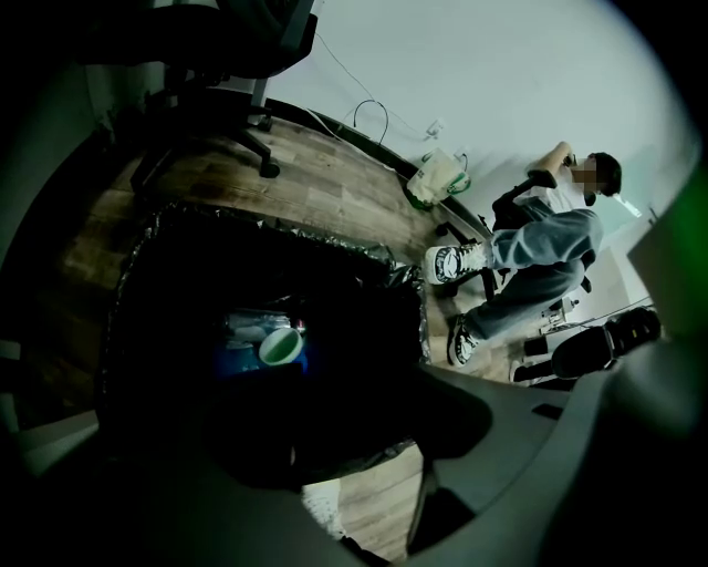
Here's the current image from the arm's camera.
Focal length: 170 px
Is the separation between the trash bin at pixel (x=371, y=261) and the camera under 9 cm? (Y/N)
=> N.
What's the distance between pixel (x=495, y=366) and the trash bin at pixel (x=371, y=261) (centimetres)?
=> roughly 121.0 cm
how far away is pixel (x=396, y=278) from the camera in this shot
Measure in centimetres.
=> Roughly 17.8 cm from the viewpoint.
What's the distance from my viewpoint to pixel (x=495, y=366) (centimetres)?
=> The camera is 80.4 cm from pixel (x=495, y=366).
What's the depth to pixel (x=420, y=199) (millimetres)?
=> Maybe 853 mm.
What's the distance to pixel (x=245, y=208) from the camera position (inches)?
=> Roughly 16.0 in.
